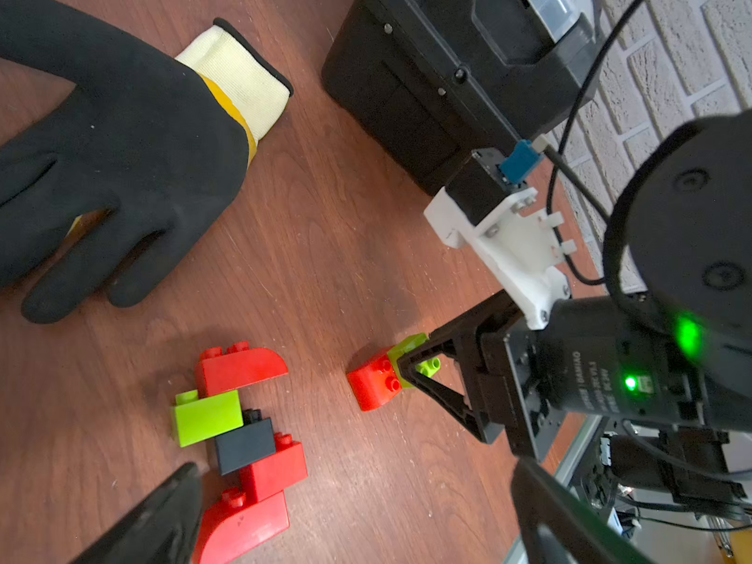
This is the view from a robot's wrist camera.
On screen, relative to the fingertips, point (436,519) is lower.
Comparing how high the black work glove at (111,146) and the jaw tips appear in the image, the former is higher.
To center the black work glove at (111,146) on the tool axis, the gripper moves 14.9 cm left and 7.5 cm up.
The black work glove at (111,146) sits 22.0 cm from the gripper's fingertips.
